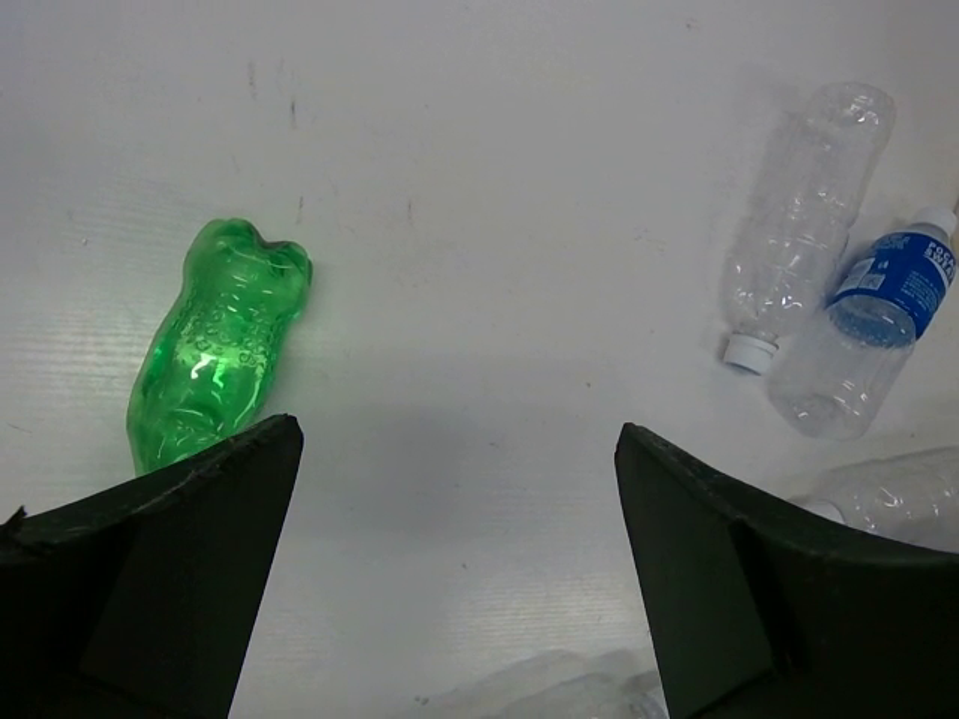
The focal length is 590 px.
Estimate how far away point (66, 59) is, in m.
0.296
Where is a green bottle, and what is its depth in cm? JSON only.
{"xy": [207, 370], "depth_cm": 27.1}
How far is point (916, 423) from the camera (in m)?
0.497
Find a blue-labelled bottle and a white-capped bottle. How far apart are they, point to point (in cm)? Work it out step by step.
Blue-labelled bottle: pixel (830, 385), depth ≈ 45.9 cm
White-capped bottle: pixel (784, 262), depth ≈ 44.2 cm
Gap in the image plane ≈ 10.4 cm
Depth gap = 45.9 − 44.2 = 1.7 cm
Straight-line distance = √(gap in the image plane² + depth gap²) = √(10.4² + 1.7²) = 10.5 cm
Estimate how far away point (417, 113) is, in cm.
35.6
